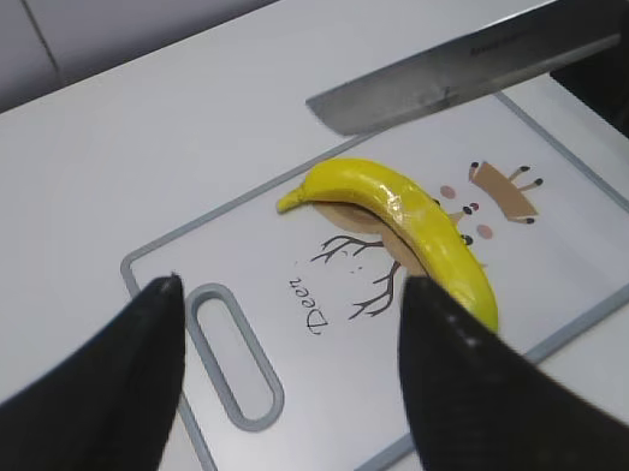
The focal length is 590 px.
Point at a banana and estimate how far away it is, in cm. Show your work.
Position in the image: (357, 182)
Edge pixels: (307, 174), (483, 273)
Size in the image = √((483 − 307)² + (273 − 174)²) = 202 px
True size ≈ 14.9 cm
Distance from the camera = focal length × true size / size in the image = 590 × 14.9 / 202 = 43.5 cm
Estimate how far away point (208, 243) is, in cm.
47.0
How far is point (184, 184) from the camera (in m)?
0.512
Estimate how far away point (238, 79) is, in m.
0.581
